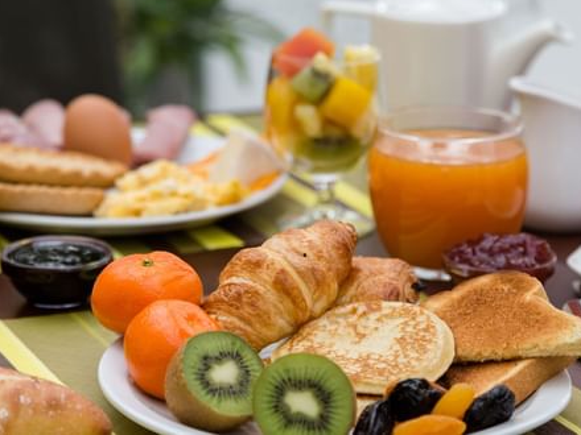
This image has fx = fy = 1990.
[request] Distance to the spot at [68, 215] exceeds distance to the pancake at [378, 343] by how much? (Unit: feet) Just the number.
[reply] 1.0
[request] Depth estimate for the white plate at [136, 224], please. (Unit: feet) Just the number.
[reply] 4.6
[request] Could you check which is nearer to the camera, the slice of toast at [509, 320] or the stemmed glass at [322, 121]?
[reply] slice of toast
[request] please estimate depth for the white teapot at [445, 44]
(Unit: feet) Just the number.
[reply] 5.0
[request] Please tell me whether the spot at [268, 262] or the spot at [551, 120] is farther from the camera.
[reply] spot at [551, 120]
